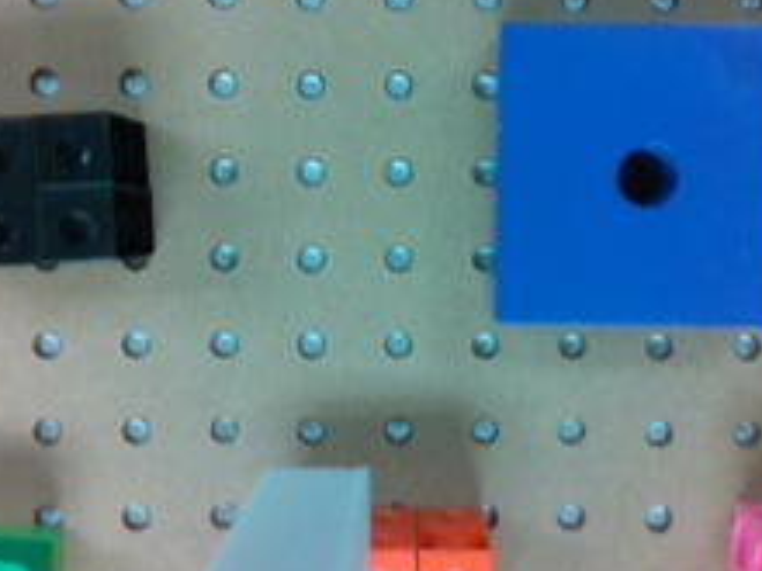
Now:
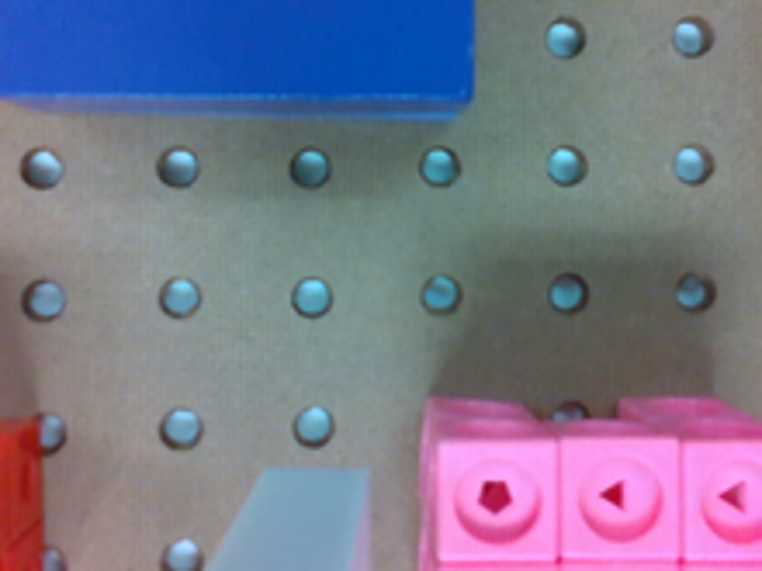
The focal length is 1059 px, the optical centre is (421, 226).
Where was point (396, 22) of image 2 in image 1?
[747, 279]
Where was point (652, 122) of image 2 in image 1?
out of view
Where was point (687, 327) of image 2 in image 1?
out of view
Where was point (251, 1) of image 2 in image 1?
[654, 265]
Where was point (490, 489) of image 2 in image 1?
out of view
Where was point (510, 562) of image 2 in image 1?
out of view
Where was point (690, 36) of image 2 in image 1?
out of view
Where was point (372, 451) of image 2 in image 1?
[697, 536]
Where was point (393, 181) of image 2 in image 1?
[715, 356]
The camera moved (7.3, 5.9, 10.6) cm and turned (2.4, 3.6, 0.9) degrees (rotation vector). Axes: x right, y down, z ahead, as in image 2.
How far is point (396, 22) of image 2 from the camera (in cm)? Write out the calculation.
In image 1: (747, 279)
Lens distortion: small
With the camera's turn undone = (747, 279) rotated by (-2.4, -3.6, -0.9) degrees = (677, 318)
Shift in y = 318 − 22 = 296 px
Pixels from centre = 318 − 226 = 92 px
Depth = (focal length × move down − pixels from centre × move ahead) ÷ shift = (1059 × 5.9 − 92 × 10.6) ÷ 296 = (6248.1 − 975.2) ÷ 296 = 5272.9 ÷ 296 = 17.8 cm
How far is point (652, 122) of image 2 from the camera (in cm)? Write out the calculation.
In image 1: out of view, so can't triangulate
Depth by eye ≈ 21.2 cm
